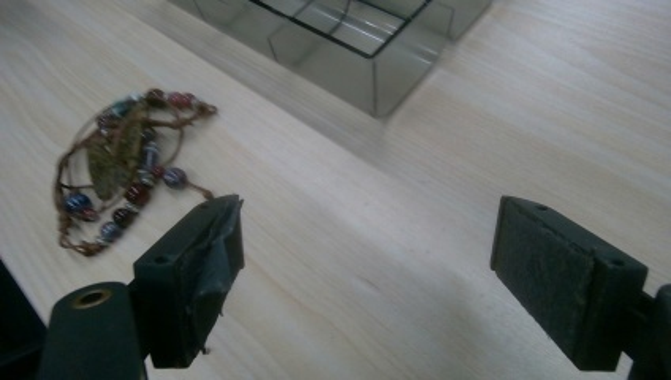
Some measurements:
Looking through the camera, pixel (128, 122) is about 16.4 cm away.
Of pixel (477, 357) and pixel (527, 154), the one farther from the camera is pixel (527, 154).
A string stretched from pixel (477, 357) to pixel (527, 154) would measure 8.5 cm.
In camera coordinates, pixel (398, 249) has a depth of 13.5 cm.
